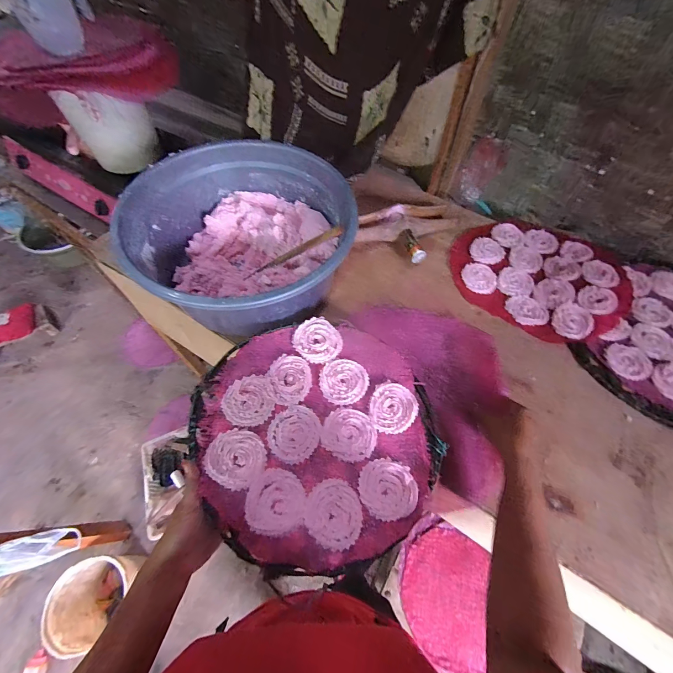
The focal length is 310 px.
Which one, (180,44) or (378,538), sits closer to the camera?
(378,538)

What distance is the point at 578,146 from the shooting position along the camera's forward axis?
757 millimetres

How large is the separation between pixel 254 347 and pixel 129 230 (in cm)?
30.0

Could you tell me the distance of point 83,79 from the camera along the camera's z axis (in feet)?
2.499

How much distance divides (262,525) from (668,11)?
1.064 meters

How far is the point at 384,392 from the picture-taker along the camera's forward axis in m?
0.494

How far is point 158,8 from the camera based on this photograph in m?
1.145

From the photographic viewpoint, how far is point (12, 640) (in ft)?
3.698

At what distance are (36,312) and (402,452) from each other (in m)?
2.148

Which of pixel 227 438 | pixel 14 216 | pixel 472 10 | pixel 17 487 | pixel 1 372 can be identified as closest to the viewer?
pixel 227 438

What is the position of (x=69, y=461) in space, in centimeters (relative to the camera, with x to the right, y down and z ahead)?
(-118.8, 55.8, 140.1)

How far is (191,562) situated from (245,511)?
8.3cm

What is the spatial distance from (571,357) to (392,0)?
776 mm

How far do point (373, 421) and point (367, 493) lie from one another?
0.321 feet

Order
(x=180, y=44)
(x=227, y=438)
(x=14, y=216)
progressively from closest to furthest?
(x=227, y=438) < (x=180, y=44) < (x=14, y=216)

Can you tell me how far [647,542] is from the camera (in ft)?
1.475

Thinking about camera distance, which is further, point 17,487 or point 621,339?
point 17,487

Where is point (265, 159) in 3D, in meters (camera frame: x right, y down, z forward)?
(-0.152, -0.378, 0.672)

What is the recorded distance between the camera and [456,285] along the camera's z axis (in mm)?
700

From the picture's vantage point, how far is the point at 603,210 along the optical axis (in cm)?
80.4

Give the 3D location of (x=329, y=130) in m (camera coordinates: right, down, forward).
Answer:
(-0.018, -0.524, 0.800)

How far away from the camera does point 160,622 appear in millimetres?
351

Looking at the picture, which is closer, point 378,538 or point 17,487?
point 378,538
